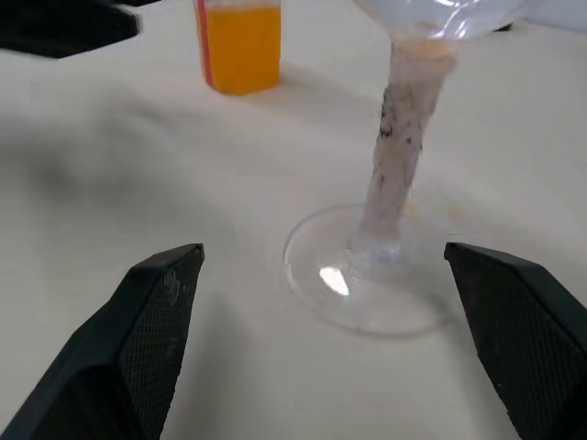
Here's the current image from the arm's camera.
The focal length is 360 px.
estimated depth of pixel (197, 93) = 29.1 centimeters
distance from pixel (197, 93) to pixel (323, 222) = 18.4 centimeters
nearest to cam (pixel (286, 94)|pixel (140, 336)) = Pixel (140, 336)
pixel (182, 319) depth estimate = 8.4 centimeters
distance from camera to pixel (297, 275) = 14.6 centimeters
